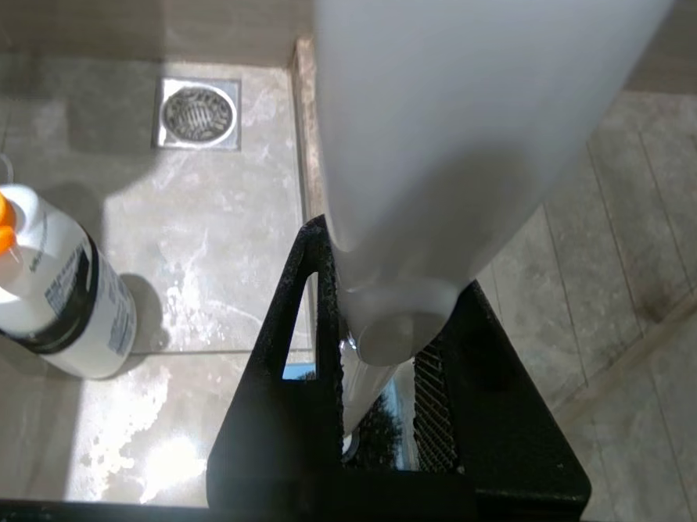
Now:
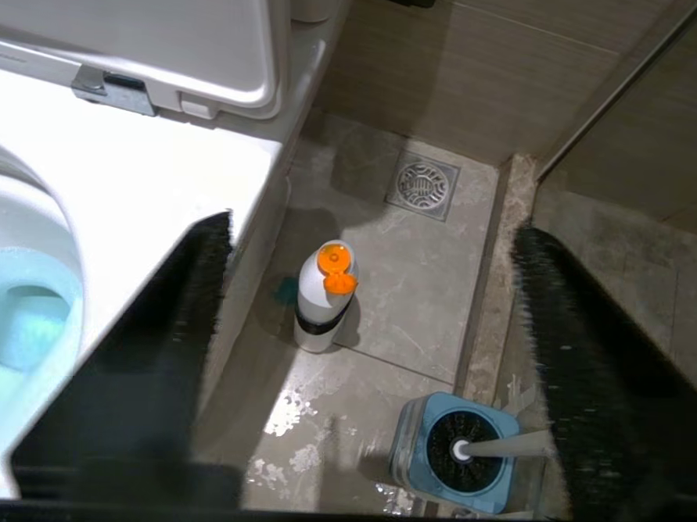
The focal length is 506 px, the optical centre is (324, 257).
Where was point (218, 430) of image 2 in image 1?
out of view
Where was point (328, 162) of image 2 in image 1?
[59, 119]
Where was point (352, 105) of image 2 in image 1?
[66, 34]
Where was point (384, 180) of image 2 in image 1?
[145, 121]
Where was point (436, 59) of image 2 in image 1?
out of view
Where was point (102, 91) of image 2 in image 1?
out of view
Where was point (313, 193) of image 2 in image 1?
[48, 165]
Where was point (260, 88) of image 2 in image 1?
out of view
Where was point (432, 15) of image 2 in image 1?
out of view
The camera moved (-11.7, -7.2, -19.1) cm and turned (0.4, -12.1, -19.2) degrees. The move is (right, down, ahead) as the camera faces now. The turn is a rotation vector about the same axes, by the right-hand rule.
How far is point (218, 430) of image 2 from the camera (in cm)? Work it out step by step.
In image 1: out of view, so can't triangulate
Estimated depth ≈ 66.5 cm
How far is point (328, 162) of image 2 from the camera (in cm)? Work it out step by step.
In image 1: (59, 119)
Lens distortion: small
Without the rotation = (59, 119) rotated by (-0.4, 12.1, 19.2) degrees = (235, 76)
Parallax in x = 235 - 328 = -93 px
Pixels from centre = 235 - 324 = -89 px
Depth = (focal length * move right - pixels from centre * move ahead) / parallax = (506 * (-11.7) - (-89) * (-19.1)) / (-93) = (-5920.2 - 1699.9) / (-93) = -7620.1 / (-93) = 81.9 cm
